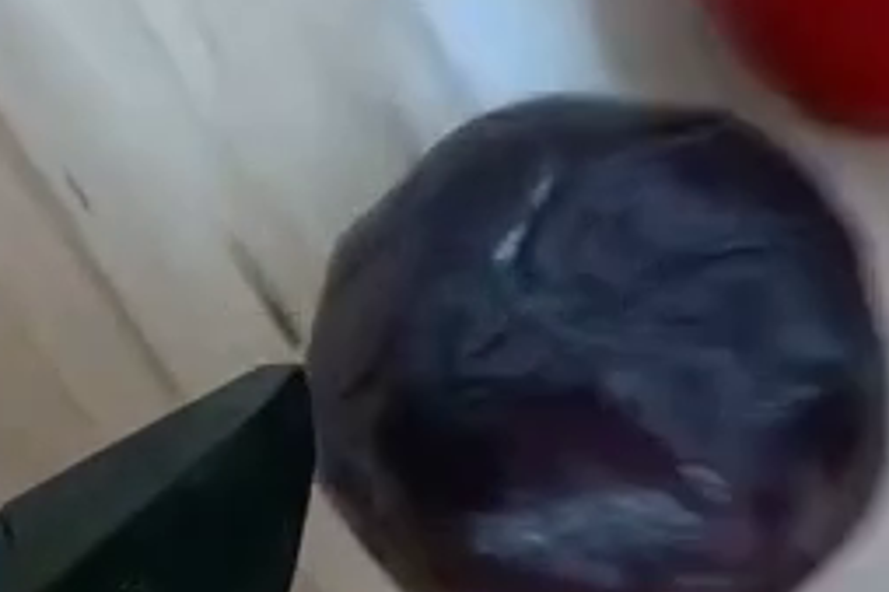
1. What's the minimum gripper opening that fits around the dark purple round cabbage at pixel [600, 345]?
Looks like 6.0 centimetres.
